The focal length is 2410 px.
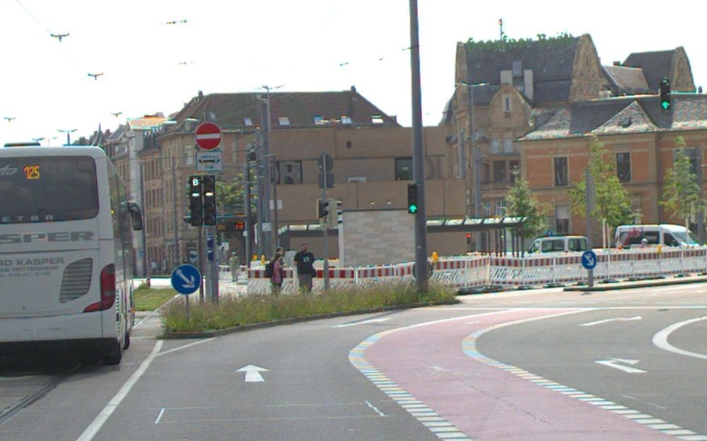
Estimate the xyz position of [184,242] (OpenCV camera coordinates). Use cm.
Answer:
(-330, 43, 4728)

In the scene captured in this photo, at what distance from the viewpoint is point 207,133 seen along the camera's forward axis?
5156 centimetres

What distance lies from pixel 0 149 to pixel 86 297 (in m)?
2.37

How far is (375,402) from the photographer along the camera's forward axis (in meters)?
25.4

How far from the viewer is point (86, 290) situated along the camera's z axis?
33.4 meters

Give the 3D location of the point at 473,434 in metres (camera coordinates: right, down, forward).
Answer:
(1.00, 1.77, 20.02)

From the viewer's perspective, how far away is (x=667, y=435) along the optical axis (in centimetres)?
1937

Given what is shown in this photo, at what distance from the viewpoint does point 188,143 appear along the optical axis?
5172cm

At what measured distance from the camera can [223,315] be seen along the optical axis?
4734 cm

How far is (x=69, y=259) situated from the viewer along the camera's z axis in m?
33.4

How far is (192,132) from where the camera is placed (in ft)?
169

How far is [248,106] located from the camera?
51.7m

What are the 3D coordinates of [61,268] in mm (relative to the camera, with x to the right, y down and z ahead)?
(-4041, 655, 33365)
